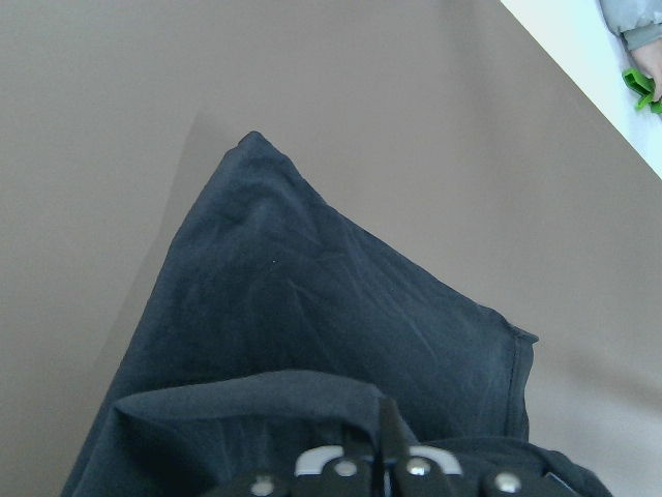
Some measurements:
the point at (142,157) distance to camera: 10.8 inches
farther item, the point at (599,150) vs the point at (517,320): The point at (599,150)
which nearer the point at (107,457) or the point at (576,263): The point at (107,457)
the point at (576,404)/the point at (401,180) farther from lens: The point at (576,404)
